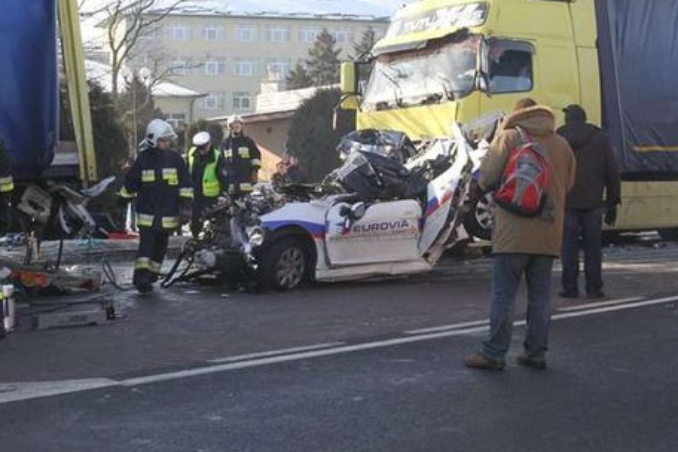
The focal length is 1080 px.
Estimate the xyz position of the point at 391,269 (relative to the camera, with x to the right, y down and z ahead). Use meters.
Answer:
(0.56, 0.46, 11.38)

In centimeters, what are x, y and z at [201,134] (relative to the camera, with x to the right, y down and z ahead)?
(-173, -115, 1357)

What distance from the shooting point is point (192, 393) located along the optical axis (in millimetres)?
6408

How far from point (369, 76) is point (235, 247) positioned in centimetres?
534

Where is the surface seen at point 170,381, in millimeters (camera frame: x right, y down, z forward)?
(-1038, 954, 6721)

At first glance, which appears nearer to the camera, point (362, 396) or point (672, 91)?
point (362, 396)

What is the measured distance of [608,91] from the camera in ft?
49.4

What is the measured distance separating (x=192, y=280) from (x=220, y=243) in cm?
59

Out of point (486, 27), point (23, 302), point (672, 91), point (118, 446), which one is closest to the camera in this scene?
point (118, 446)

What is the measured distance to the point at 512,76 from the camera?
45.2 ft

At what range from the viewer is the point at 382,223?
11203mm

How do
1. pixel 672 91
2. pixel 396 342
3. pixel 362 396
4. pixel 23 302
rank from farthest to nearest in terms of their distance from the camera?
pixel 672 91
pixel 23 302
pixel 396 342
pixel 362 396

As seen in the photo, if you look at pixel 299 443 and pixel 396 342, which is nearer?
pixel 299 443

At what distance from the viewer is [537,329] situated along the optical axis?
6.97m

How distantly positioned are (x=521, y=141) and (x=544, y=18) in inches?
310

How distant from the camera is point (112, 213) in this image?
18661mm

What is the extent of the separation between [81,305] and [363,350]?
2.96 m

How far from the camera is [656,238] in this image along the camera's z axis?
17.1 m

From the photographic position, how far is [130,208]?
16498 mm

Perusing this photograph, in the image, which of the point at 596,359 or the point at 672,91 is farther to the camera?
the point at 672,91

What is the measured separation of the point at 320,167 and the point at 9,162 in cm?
2528

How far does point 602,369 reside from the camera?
7042 millimetres

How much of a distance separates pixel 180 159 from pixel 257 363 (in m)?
4.36
